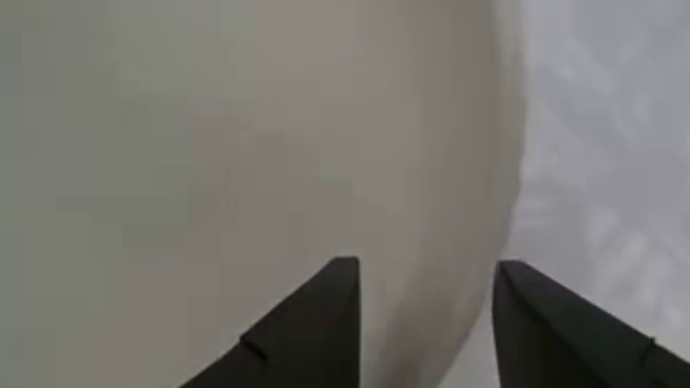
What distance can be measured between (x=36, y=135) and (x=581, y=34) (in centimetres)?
14.6

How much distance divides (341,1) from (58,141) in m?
0.074

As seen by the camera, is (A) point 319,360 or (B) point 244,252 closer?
(A) point 319,360

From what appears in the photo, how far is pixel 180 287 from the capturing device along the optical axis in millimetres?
154

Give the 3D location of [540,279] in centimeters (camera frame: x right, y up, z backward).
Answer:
(2.8, -1.2, -9.4)

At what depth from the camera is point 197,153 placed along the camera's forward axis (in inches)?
6.06

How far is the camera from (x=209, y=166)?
15.4cm

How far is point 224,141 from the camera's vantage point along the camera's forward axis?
15.3 centimetres

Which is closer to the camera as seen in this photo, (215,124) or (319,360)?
(319,360)

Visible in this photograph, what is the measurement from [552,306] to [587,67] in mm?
122

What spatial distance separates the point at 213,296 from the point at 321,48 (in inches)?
2.43

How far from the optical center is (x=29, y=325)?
0.153 m

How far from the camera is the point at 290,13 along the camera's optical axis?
0.495 feet

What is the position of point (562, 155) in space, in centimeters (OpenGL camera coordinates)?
(6.2, 1.1, -18.8)

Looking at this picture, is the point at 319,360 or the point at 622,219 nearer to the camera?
the point at 319,360

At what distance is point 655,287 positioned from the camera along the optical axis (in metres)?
0.189

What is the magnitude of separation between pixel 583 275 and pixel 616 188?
2.6cm

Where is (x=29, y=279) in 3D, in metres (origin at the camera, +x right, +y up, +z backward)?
(-0.073, -0.020, -0.154)

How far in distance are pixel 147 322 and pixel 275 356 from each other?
0.092 metres

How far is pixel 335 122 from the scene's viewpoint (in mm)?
151

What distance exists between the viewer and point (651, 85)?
0.186 m
